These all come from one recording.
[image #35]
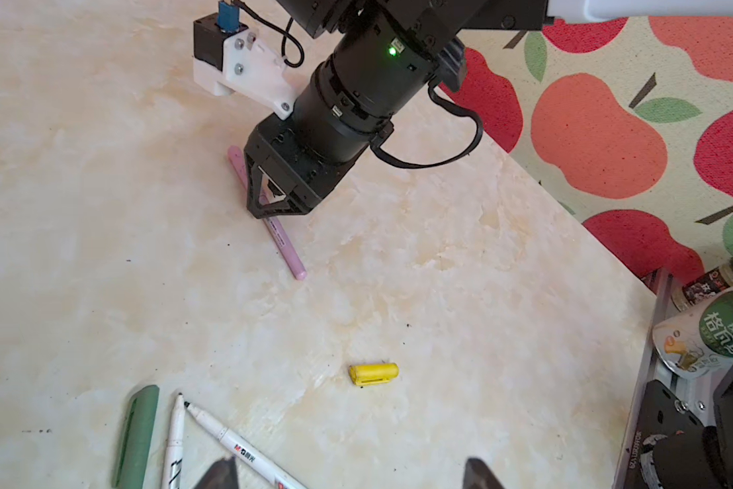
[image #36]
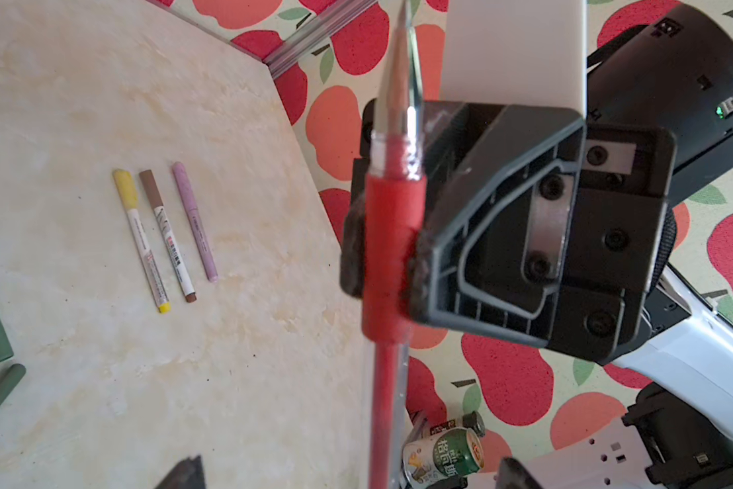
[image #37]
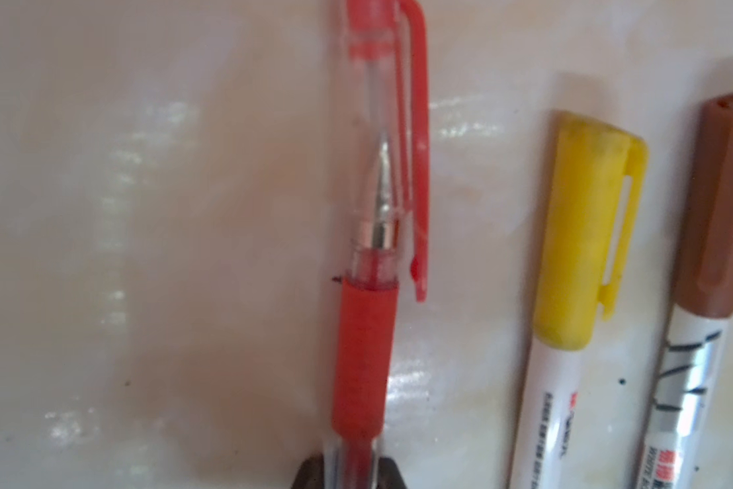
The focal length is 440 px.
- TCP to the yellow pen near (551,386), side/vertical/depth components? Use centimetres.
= right 4.3, up 1.9 and forward 0.6
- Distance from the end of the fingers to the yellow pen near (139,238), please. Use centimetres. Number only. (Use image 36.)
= 39.4
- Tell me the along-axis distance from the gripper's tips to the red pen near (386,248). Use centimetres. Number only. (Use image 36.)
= 0.7
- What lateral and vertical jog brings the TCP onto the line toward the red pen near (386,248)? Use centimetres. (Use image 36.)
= right 0.7 and up 4.9
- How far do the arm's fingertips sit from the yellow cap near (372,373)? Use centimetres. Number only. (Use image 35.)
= 26.8
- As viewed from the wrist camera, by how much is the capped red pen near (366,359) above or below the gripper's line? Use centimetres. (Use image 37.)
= up 2.8
